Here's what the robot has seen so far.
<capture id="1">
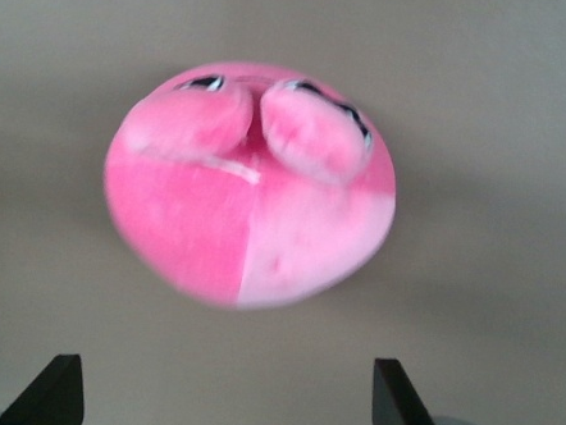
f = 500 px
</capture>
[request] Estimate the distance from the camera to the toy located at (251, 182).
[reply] 9.6 inches
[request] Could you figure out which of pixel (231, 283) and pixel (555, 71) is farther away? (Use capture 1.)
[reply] pixel (555, 71)
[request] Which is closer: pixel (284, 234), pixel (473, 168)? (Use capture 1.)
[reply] pixel (284, 234)
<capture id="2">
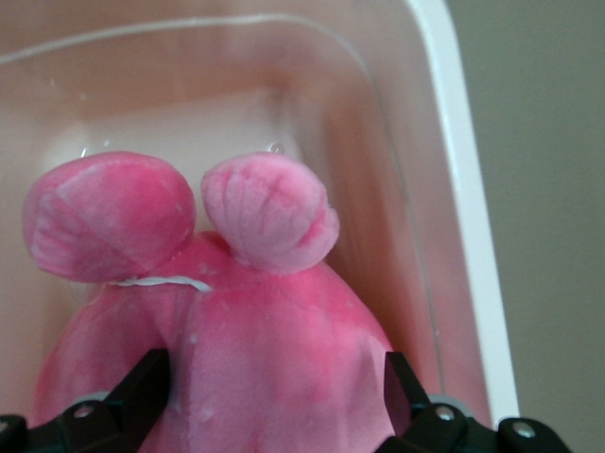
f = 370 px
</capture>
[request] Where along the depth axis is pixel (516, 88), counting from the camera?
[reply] 10.9 inches
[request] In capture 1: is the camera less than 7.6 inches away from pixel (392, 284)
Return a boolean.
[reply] false
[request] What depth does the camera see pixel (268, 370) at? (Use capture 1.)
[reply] 17.5 inches
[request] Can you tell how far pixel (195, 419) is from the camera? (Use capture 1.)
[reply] 18.2 inches
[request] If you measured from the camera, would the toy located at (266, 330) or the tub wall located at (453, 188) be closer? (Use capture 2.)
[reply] the tub wall
